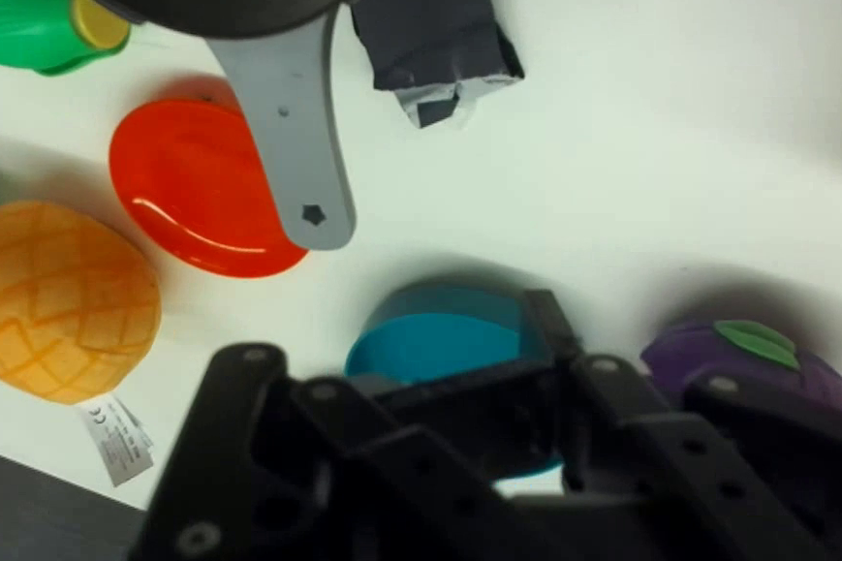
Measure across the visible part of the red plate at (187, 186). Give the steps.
Actual size ≈ 9.0 cm
Edges: (153, 100), (237, 278)
Apparent size = √((237 − 153)² + (278 − 100)²) = 197 px
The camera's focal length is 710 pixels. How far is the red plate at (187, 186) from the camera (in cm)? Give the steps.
Distance from the camera = focal length × actual size / apparent size = 710 × 9.0 / 197 = 32.4 cm
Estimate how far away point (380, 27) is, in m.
0.245
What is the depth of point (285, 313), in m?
0.362
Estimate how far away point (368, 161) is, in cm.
29.1
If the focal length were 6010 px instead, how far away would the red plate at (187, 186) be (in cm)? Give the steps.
Distance from the camera = focal length × actual size / apparent size = 6010 × 9.0 / 197 = 274.6 cm
